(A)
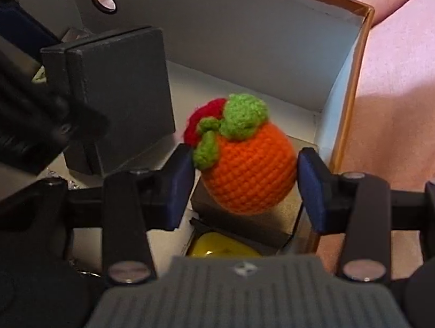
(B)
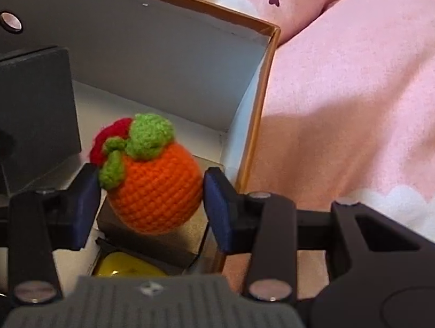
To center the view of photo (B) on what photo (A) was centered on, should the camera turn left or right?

Left

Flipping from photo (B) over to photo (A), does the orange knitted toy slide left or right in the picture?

Right

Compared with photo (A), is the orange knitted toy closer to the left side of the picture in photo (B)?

Yes

